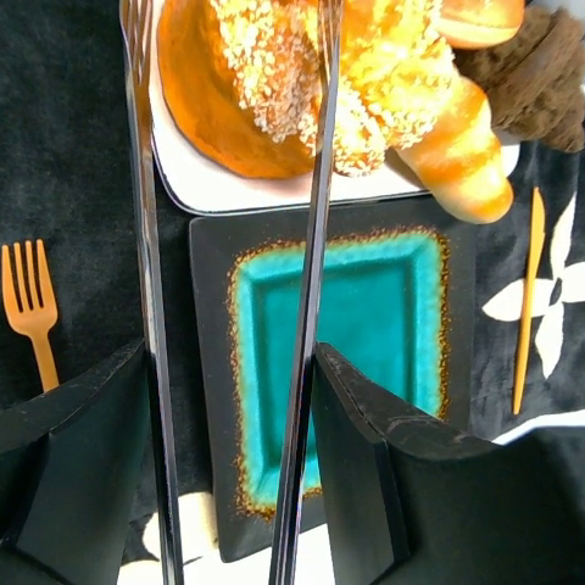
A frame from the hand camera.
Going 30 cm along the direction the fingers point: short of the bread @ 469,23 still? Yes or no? no
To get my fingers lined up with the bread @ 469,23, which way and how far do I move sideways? With respect to the gripper tips, the lateral displacement of the bread @ 469,23 is 11.6 cm right.
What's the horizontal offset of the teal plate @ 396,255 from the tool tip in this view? Taken left-right from the claw, the teal plate @ 396,255 is located 10.3 cm right.
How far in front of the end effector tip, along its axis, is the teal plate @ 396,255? The remaining forward travel before the fingers are even with the teal plate @ 396,255 is 14.1 cm.
